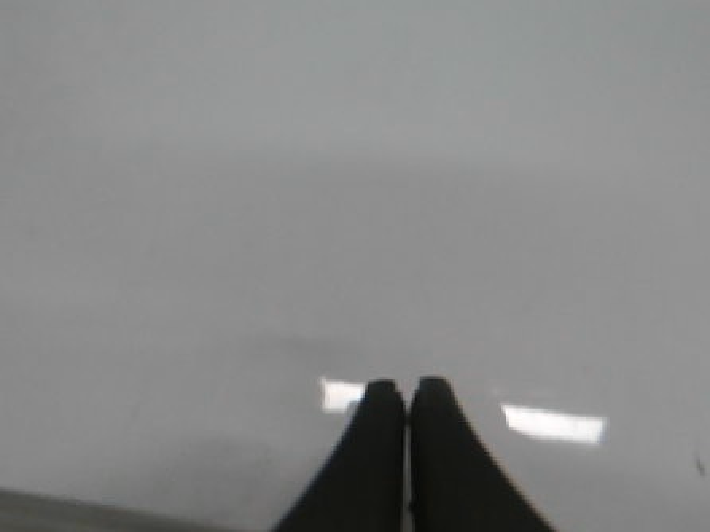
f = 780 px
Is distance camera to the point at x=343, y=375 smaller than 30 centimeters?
Yes

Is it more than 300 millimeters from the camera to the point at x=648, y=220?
No

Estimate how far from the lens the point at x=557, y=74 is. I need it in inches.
6.4 inches

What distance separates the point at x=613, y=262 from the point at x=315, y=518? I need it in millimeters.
106 millimeters

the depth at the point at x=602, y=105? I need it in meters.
0.163 meters

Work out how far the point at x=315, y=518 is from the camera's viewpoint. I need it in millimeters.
81 millimeters

